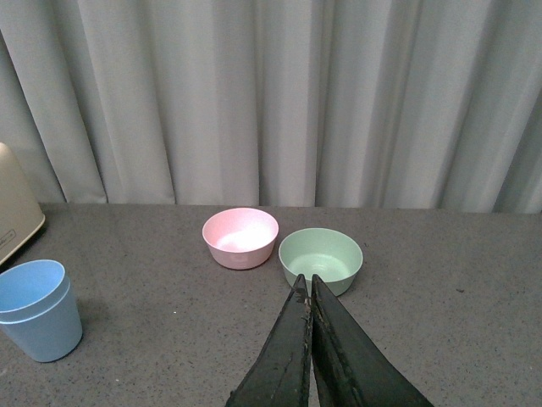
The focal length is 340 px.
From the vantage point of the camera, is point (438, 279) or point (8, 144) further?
point (8, 144)

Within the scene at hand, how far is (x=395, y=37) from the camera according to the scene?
538mm

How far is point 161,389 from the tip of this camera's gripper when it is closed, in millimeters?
330

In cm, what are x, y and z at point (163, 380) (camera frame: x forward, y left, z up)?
(36.3, 11.7, -18.7)

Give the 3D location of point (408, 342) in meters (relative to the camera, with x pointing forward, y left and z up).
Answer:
(0.404, -0.166, -0.163)

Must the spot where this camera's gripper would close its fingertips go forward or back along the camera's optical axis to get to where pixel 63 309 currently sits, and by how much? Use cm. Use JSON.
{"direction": "forward", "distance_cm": 26.3}

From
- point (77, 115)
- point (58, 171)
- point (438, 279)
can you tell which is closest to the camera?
point (438, 279)

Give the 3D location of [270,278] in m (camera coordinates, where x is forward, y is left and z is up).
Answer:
(0.501, 0.001, -0.105)

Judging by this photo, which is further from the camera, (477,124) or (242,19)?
(477,124)

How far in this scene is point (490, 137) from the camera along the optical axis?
0.616m

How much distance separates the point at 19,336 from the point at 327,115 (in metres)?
0.551

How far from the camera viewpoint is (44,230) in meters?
0.616

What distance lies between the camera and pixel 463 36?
51.8 cm

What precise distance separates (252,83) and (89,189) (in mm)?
392

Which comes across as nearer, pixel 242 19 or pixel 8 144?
pixel 242 19

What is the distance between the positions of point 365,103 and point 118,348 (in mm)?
527

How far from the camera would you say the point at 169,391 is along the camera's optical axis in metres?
0.353

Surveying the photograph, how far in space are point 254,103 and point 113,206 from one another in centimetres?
36.0

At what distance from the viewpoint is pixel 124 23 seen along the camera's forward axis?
50.4 cm

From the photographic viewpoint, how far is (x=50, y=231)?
2.012ft

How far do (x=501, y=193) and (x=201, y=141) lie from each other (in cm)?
61.3

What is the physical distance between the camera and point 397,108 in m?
0.622

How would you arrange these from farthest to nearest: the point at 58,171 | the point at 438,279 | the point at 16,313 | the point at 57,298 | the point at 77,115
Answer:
the point at 58,171, the point at 77,115, the point at 438,279, the point at 57,298, the point at 16,313

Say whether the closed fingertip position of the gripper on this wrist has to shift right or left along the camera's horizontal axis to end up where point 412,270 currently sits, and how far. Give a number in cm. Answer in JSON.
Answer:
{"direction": "right", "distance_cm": 20.9}

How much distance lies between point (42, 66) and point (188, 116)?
9.26 inches

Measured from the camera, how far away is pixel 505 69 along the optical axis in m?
0.563

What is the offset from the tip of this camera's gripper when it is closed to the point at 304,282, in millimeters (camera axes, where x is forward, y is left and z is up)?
(-7, -1, 2)
